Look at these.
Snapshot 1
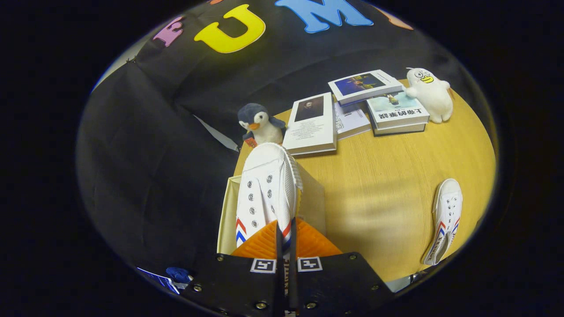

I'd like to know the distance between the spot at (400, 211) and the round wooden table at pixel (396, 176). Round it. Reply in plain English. That's roughly 0.10 meters.
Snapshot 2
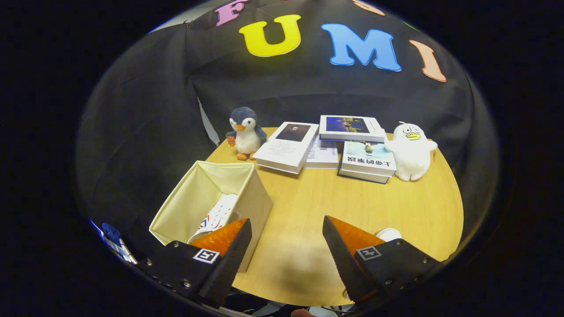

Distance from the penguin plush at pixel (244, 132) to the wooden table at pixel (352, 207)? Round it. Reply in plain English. It's about 0.45 meters.
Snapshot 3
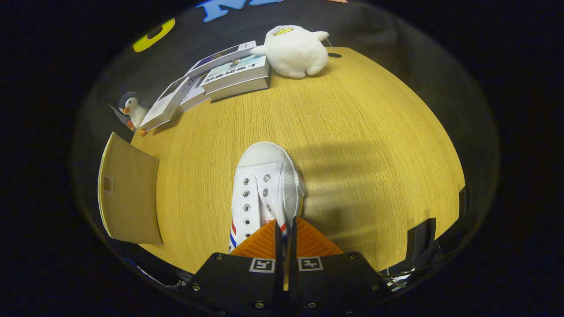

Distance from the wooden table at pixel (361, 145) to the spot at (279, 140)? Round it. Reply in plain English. Best guess: 0.14 meters.
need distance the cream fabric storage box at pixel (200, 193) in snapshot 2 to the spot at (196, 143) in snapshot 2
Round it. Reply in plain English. approx 0.76 meters
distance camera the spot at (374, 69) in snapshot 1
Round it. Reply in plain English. Roughly 0.45 meters from the viewpoint.
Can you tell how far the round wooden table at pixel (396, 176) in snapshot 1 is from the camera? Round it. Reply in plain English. 0.28 meters from the camera.
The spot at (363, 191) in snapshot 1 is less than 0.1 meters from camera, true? No
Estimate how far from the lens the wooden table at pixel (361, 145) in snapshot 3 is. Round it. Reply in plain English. Close to 0.21 meters.
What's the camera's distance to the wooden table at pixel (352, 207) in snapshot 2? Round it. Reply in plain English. Maybe 0.35 meters.
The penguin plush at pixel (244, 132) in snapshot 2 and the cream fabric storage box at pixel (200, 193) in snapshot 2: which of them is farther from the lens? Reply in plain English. The more distant is the penguin plush.
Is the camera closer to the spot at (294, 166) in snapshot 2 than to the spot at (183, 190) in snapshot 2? No
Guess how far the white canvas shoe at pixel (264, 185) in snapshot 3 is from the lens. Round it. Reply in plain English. Roughly 0.15 meters.
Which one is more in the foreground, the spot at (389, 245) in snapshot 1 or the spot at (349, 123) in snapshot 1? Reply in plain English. The spot at (389, 245) in snapshot 1 is closer to the camera.
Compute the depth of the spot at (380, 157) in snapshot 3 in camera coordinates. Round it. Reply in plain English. Roughly 0.20 meters.
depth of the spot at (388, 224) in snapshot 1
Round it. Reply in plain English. It's about 0.24 meters away.
